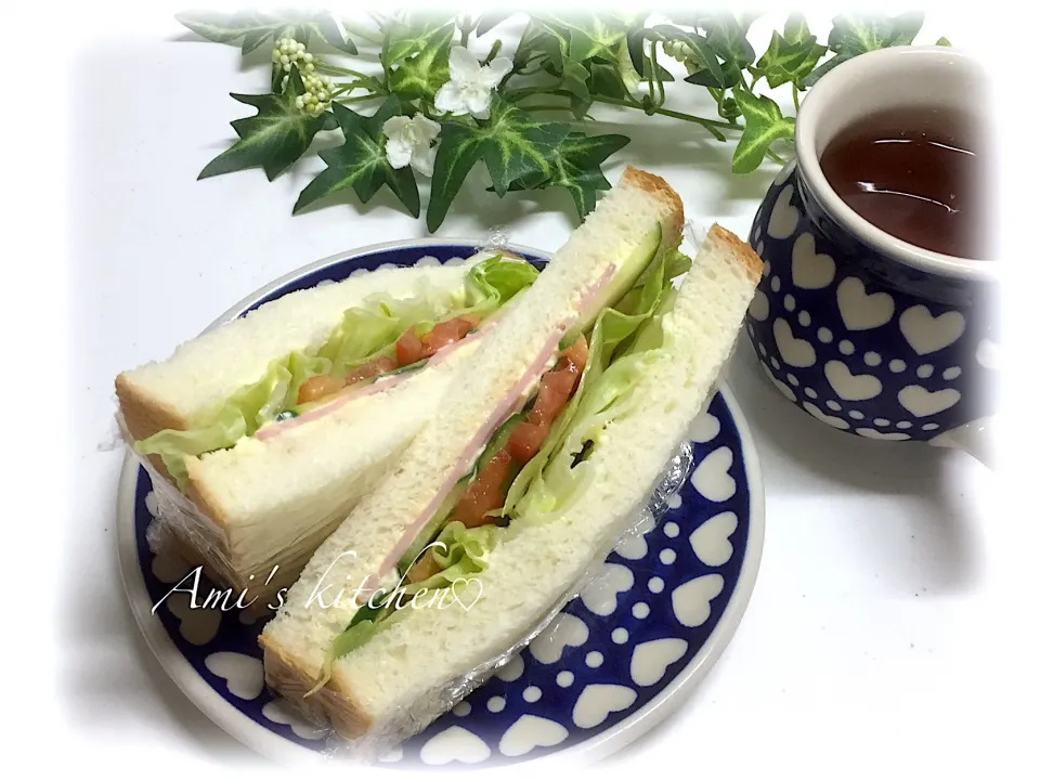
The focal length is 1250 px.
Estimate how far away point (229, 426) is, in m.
0.291
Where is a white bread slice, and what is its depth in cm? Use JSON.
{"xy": [464, 419], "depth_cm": 30.2}
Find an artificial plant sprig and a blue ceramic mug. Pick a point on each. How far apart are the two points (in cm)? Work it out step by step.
Artificial plant sprig: at (514, 92), depth ≈ 43.6 cm
Blue ceramic mug: at (871, 281), depth ≈ 30.7 cm
Gap across the image ≈ 11.7 cm
Depth gap = 43.6 − 30.7 = 12.9 cm
Distance = √(gap across the image² + depth gap²) = √(11.7² + 12.9²) = 17.4 cm
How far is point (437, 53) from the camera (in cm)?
42.2
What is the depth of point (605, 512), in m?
0.296
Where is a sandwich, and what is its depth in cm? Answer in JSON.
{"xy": [516, 472], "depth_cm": 30.8}
